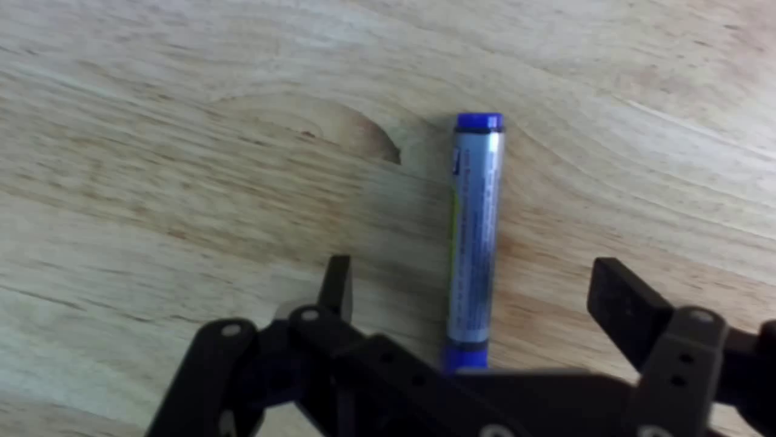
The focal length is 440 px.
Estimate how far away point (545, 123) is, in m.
0.174
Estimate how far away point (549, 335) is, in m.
0.196
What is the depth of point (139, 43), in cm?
16.7
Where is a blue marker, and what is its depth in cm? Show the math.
Position in the image: (478, 153)
Edges: (452, 241), (495, 244)
Apparent span = √((495 − 452)² + (244 − 241)²) = 43 px
Real span ≈ 1.7 cm
Distance = focal length × real span / apparent span = 440 × 1.7 / 43 = 17.4 cm
